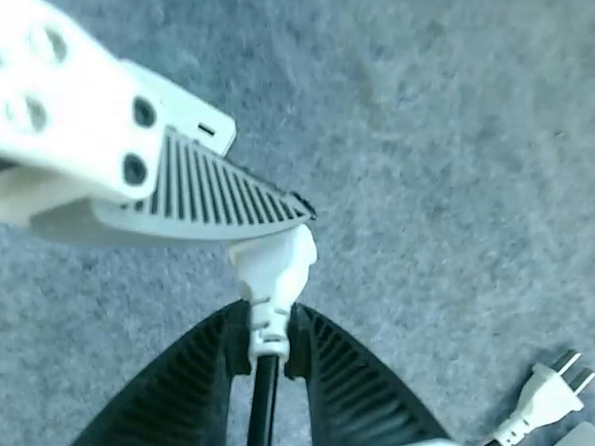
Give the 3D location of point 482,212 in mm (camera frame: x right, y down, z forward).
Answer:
(83, -5, 208)

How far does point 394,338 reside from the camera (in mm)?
206

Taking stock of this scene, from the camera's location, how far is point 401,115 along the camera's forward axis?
202 millimetres

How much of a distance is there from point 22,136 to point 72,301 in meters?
0.140

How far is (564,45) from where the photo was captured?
0.689 ft

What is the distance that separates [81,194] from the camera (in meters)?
0.078

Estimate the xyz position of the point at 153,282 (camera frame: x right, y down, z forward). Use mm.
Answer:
(-59, 24, 191)

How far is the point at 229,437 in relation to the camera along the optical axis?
0.652ft

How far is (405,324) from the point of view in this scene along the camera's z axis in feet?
0.678

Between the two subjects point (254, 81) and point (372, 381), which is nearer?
point (372, 381)

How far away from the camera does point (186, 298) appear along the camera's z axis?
0.633 ft

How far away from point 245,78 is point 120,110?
0.396 feet

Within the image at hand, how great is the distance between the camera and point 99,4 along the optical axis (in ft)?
0.616

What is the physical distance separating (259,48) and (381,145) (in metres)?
0.065

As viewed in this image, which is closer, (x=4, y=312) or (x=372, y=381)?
(x=372, y=381)

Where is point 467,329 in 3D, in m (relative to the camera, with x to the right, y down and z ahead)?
(0.077, 0.048, 0.209)

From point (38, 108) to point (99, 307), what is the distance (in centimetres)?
13.8

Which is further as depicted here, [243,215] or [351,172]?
[351,172]

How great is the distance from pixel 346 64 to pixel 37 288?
0.155 metres

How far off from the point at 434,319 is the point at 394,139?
0.083m

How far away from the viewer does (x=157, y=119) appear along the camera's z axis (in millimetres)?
89

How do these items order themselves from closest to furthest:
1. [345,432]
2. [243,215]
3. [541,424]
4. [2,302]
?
[345,432], [243,215], [2,302], [541,424]

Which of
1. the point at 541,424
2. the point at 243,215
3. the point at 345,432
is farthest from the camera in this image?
the point at 541,424
